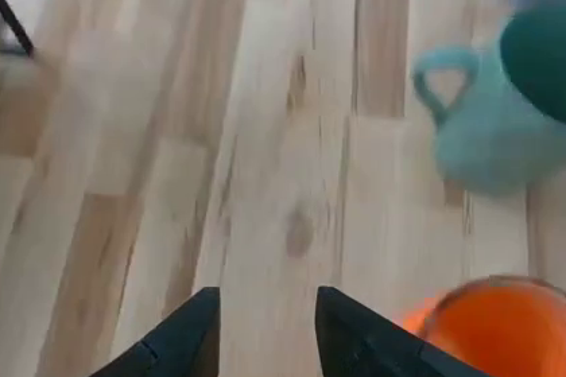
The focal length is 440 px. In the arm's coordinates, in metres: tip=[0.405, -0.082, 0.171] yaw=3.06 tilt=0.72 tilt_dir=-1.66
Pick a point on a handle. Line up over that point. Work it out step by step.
Handle: pixel (448, 58)
Where the gripper would land: (251, 364)
Offset right in the image ≈ 0.112 m
Offset up in the image ≈ 0.159 m
Image right, in the arm's axes = (cos(yaw), sin(yaw)) = (cos(3.06), sin(3.06)) = (-0.997, 0.082)
Image up, in the arm's axes = (-sin(yaw), cos(yaw)) = (-0.082, -0.997)
Move = offset right × image right + offset up × image up = 0.112 × (-0.997, 0.082) + 0.159 × (-0.082, -0.997) = (-0.125, -0.149) m
Goal = tip + move = (0.405, -0.082) + (-0.125, -0.149) = (0.280, -0.231) m
Distance to move = √((-0.125)² + (-0.149)²) = 0.194 m
Lined up before moving (within 0.02 m)? 0.194 ≥ 0.02, so no
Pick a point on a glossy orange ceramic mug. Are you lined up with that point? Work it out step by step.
Glossy orange ceramic mug: pixel (507, 322)
Where the gripper would land: (251, 364)
Offset right in the image ≈ 0.118 m
Offset up in the image ≈ 0.013 m
Image right, in the arm's axes = (cos(yaw), sin(yaw)) = (cos(3.06), sin(3.06)) = (-0.997, 0.082)
Image up, in the arm's axes = (-sin(yaw), cos(yaw)) = (-0.082, -0.997)
Move = offset right × image right + offset up × image up = 0.118 × (-0.997, 0.082) + 0.013 × (-0.082, -0.997) = (-0.119, -0.003) m
Goal = tip + move = (0.405, -0.082) + (-0.119, -0.003) = (0.286, -0.085) m
Distance to move = √((-0.119)² + (-0.003)²) = 0.119 m
Lined up (within 0.02 m)? 0.119 ≥ 0.02, so no
